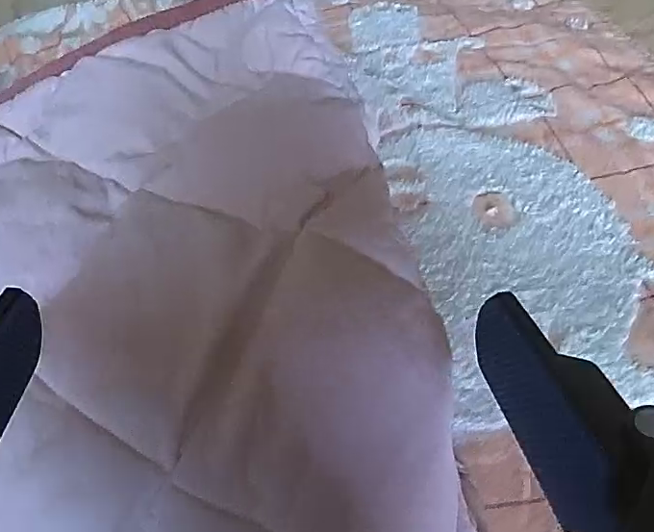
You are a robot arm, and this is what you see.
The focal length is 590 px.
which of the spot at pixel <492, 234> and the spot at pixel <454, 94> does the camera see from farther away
The spot at pixel <454, 94>
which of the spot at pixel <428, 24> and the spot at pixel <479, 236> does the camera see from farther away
The spot at pixel <428, 24>
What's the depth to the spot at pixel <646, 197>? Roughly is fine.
27 centimetres
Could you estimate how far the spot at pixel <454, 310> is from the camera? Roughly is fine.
26 centimetres
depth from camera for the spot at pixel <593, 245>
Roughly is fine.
26 centimetres
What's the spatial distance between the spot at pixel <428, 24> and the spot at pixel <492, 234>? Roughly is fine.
21 centimetres
